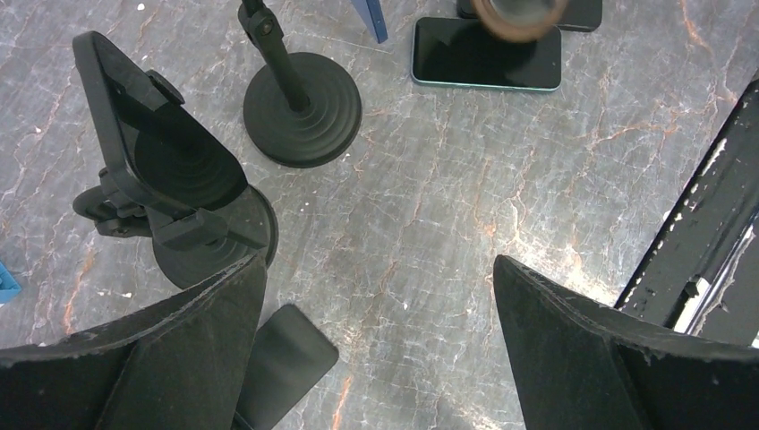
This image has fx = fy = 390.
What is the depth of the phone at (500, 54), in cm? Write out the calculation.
Real span ≈ 14.5 cm
Opposite edges: (413, 50), (560, 58)
Apparent span = √((560 − 413)² + (58 − 50)²) = 147 px
Depth = focal length × real span ÷ apparent span = 390 × 14.5 ÷ 147 = 38.5 cm
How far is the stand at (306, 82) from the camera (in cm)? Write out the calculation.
Real span ≈ 9.9 cm
Opposite edges: (249, 85), (352, 80)
Apparent span = √((352 − 249)² + (85 − 80)²) = 103 px
Depth = focal length × real span ÷ apparent span = 390 × 9.9 ÷ 103 = 37.5 cm
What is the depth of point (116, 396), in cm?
6.6
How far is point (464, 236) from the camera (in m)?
0.364
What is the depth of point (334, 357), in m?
0.345
